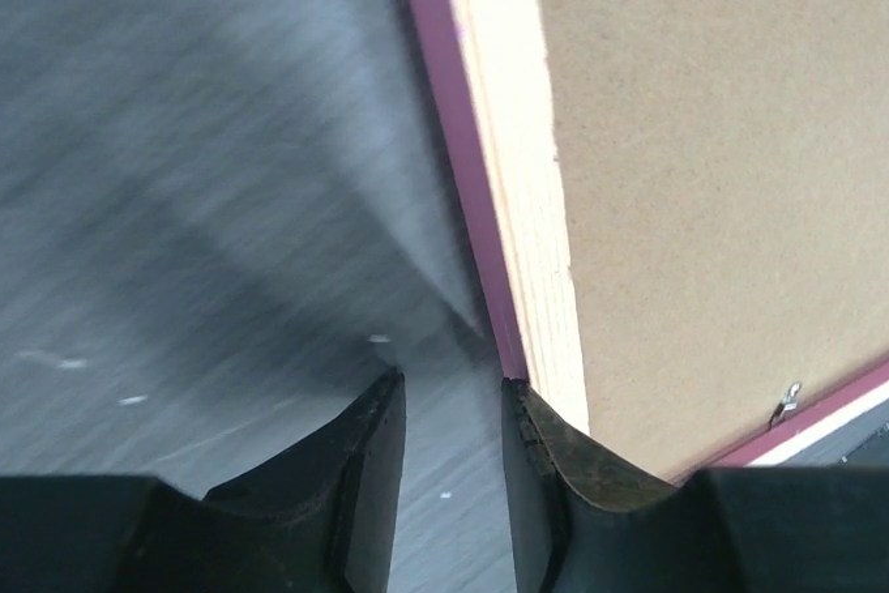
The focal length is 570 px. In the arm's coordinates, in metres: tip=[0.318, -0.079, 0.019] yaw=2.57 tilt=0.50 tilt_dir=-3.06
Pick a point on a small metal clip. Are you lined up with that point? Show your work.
Small metal clip: pixel (789, 401)
Spot straight below the gripper: (442, 371)
Offset right in the image ~ 0.166 m
Offset up in the image ~ -0.072 m
Image right, in the arm's axes = (cos(yaw), sin(yaw)) = (cos(2.57), sin(2.57)) = (-0.841, 0.541)
Image up, in the arm's axes = (-sin(yaw), cos(yaw)) = (-0.541, -0.841)
Move = offset right * image right + offset up * image up = 0.166 * (-0.841, 0.541) + (-0.072) * (-0.541, -0.841) = (-0.101, 0.150) m
Target = tip + move = (0.318, -0.079) + (-0.101, 0.150) = (0.217, 0.071) m
Length of the move = sqrt((-0.101)**2 + 0.150**2) = 0.181 m
Lined up (within 0.02 m)? 0.181 >= 0.02, so no
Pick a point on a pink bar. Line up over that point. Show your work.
Pink bar: pixel (435, 25)
Spot straight below the gripper: (442, 371)
Offset right in the image ~ -0.003 m
Offset up in the image ~ 0.086 m
Image right, in the arm's axes = (cos(yaw), sin(yaw)) = (cos(2.57), sin(2.57)) = (-0.841, 0.541)
Image up, in the arm's axes = (-sin(yaw), cos(yaw)) = (-0.541, -0.841)
Move = offset right * image right + offset up * image up = -0.003 * (-0.841, 0.541) + 0.086 * (-0.541, -0.841) = (-0.044, -0.074) m
Target = tip + move = (0.318, -0.079) + (-0.044, -0.074) = (0.274, -0.153) m
Length of the move = sqrt((-0.044)**2 + (-0.074)**2) = 0.086 m
Lined up before moving (within 0.02 m)? 0.086 >= 0.02, so no
